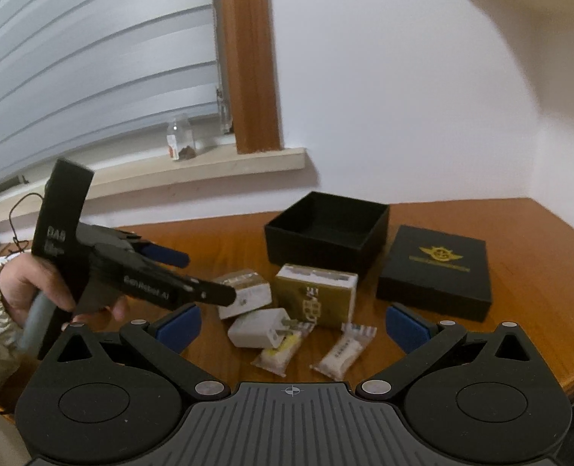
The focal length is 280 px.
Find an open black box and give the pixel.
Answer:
(326, 233)

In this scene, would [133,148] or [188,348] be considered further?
[133,148]

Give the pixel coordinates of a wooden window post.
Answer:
[251,68]

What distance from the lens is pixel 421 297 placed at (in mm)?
270

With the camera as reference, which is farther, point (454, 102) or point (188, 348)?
point (454, 102)

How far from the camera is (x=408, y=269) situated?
291mm

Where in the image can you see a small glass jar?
(181, 138)

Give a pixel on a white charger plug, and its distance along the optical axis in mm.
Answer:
[256, 331], 238 mm

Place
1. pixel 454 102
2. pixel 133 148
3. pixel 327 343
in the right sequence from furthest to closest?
pixel 133 148 > pixel 454 102 > pixel 327 343

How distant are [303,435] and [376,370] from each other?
21.1 cm

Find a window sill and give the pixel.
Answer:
(175, 178)

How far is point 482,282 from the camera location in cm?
25.4

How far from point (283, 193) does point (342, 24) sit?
31.6cm

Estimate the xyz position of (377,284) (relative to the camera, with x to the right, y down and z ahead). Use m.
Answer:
(0.097, 0.055, 0.295)

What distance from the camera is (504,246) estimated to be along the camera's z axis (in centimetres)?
35.1

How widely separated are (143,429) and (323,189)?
19.15 inches

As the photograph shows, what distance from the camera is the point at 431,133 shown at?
44.8cm

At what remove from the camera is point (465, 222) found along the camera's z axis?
0.427m

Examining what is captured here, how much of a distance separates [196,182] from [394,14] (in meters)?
0.460

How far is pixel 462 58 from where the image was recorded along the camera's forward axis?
14.67 inches

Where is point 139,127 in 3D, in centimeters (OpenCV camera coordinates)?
(-29.6, -21.3, 48.9)

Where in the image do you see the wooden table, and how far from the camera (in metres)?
(516,250), 0.338 metres

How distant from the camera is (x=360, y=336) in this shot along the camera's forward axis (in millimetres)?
242
